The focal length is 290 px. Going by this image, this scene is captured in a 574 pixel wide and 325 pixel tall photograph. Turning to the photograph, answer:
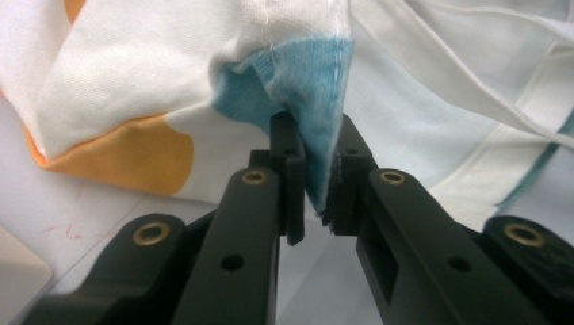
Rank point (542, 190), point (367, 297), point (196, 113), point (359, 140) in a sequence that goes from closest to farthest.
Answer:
1. point (359, 140)
2. point (196, 113)
3. point (367, 297)
4. point (542, 190)

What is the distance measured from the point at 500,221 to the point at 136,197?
0.504 feet

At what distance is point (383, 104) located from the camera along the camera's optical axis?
17.5 cm

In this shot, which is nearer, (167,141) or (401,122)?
(167,141)

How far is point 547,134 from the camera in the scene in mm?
170

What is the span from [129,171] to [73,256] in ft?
0.167

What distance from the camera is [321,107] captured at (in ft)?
0.295

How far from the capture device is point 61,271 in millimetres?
135

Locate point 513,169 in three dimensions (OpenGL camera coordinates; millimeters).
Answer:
(131, -5, -167)

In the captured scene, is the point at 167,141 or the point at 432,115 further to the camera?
the point at 432,115

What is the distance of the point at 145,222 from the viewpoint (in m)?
0.065

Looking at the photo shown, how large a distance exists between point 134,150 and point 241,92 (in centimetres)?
5.5

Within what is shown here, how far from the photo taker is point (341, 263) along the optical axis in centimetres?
14.3

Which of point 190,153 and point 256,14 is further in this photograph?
point 190,153

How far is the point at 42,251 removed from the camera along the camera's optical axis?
0.139 metres

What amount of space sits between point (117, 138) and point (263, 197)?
0.272 ft

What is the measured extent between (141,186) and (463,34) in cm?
22.8

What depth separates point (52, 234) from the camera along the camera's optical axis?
0.143 meters

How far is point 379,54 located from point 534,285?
0.159 m

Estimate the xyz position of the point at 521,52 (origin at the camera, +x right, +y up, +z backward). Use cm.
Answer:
(16.2, 7.5, -20.0)

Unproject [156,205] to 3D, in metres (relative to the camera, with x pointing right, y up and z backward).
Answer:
(-0.067, -0.022, -0.151)

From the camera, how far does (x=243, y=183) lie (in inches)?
2.95

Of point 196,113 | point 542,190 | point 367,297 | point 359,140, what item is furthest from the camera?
point 542,190
